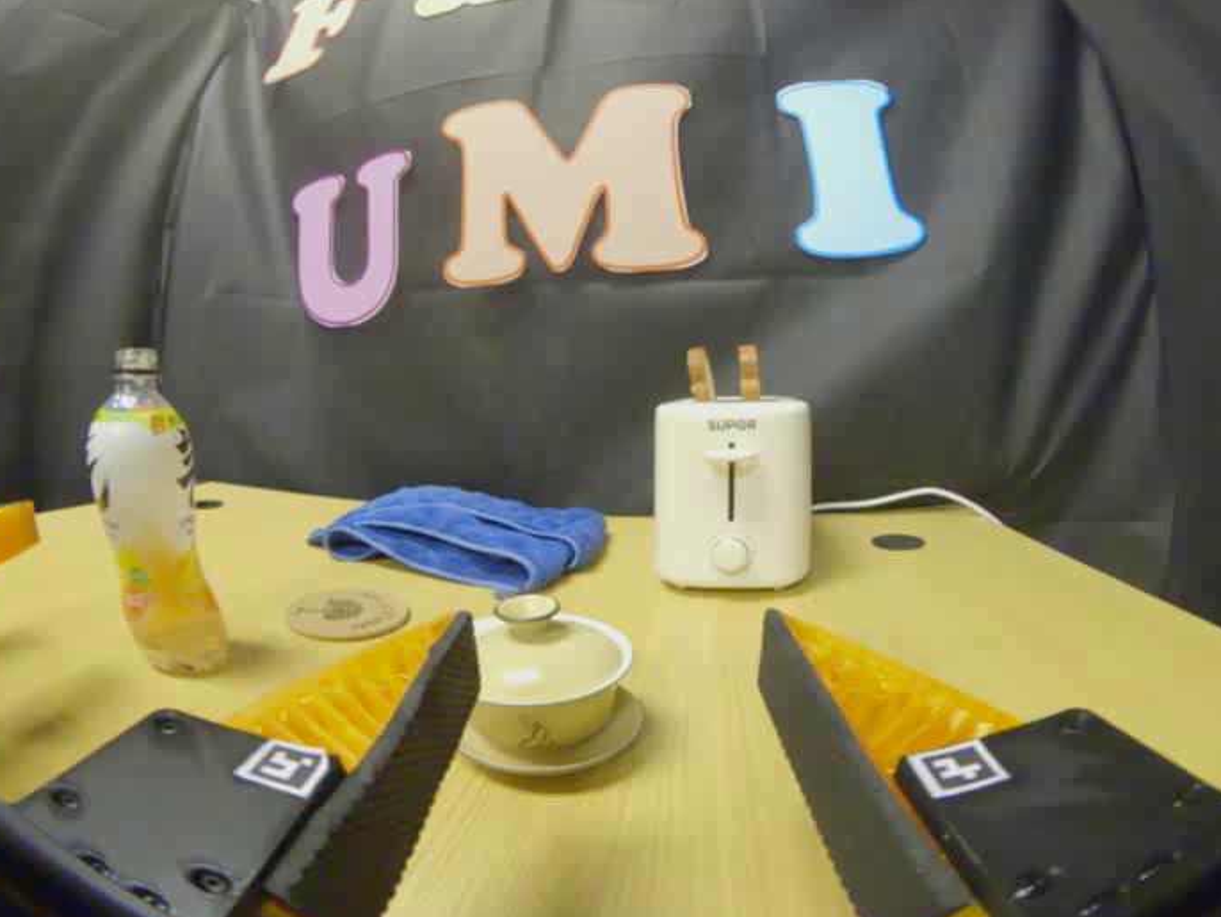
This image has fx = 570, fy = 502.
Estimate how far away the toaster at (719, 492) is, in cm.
47.8
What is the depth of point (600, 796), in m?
0.186
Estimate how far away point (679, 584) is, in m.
0.474
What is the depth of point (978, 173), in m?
0.662
